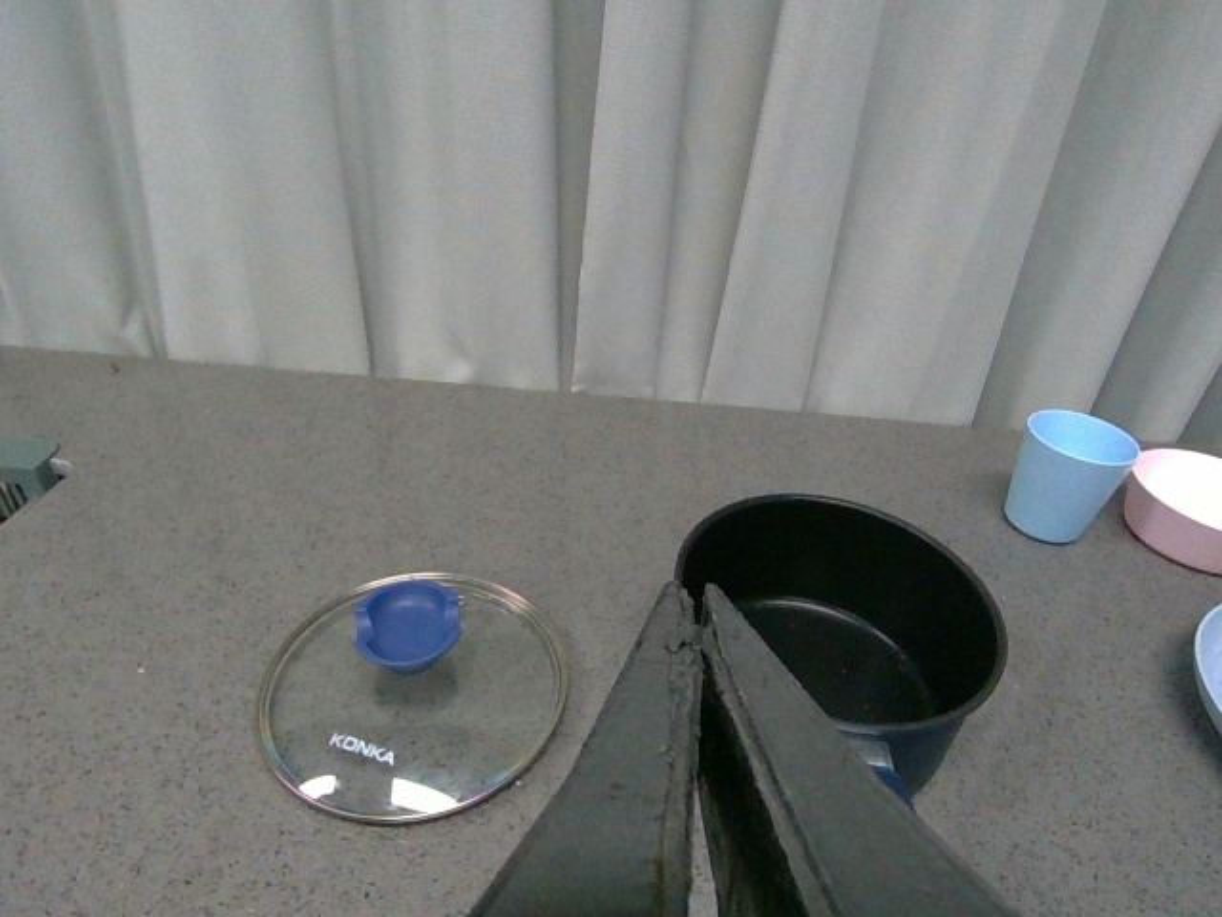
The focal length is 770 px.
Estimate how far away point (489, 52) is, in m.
0.57
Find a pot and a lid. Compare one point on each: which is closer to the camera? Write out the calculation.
Pot: at (881, 621), depth: about 46.8 cm
Lid: at (413, 696), depth: about 41.9 cm
Comparison: 41.9 < 46.8
Closer to the camera: lid
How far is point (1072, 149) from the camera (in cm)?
61.9
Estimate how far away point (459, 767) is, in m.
0.38
